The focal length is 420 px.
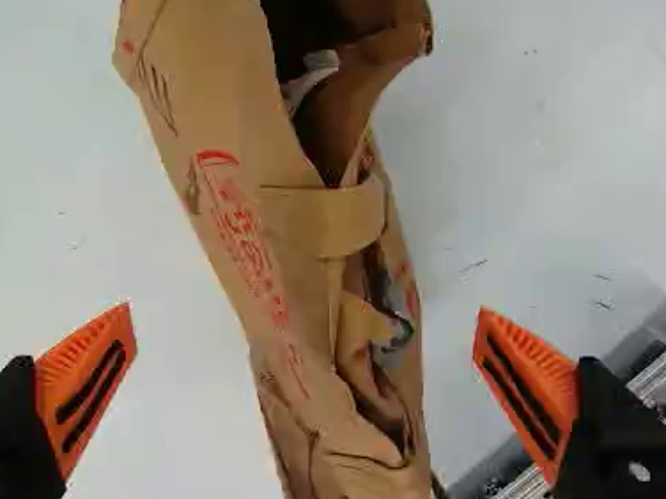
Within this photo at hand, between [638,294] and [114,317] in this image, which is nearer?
[114,317]

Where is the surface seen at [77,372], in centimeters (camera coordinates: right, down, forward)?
(-8.2, 4.0, 13.2)

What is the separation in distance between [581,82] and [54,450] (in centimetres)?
48.9

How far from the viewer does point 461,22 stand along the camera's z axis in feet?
1.282

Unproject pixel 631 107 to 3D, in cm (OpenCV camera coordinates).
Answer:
(29.3, -14.1, 42.7)

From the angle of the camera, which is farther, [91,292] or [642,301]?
[642,301]

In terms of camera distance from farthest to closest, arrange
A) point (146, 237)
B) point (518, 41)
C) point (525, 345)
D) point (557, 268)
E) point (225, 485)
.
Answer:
point (225, 485), point (557, 268), point (146, 237), point (518, 41), point (525, 345)

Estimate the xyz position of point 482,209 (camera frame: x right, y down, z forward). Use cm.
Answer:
(15.7, -4.3, 45.6)

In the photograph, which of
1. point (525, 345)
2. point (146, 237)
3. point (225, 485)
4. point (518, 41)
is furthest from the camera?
point (225, 485)

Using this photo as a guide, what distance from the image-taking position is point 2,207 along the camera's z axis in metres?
0.420

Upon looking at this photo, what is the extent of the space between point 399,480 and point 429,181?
1.062 feet

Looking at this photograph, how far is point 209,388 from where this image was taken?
508mm

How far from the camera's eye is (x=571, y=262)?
0.483m

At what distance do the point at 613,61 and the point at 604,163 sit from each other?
9.9 cm

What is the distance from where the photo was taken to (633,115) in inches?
16.95

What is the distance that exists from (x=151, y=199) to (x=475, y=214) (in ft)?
1.118

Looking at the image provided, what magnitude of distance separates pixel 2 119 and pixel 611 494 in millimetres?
520

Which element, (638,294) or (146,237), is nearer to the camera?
(146,237)

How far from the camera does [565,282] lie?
0.491 meters

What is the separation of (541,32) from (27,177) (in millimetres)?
525

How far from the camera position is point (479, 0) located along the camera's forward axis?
386 mm

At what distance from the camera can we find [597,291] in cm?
49.7

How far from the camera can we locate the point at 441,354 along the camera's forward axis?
51.4cm
